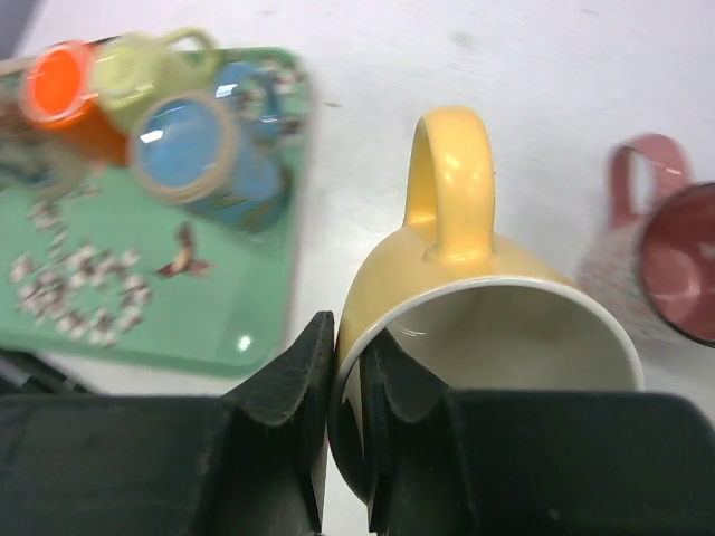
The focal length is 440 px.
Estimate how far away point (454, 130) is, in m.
0.104
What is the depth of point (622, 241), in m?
0.251
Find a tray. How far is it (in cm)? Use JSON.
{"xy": [91, 287], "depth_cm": 43.5}
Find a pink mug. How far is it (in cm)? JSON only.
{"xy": [674, 287], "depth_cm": 31.9}
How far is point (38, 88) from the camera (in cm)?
37.0
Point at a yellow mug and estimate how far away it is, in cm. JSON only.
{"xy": [547, 324], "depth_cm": 14.8}
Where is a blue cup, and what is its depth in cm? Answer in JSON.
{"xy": [197, 156], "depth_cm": 29.3}
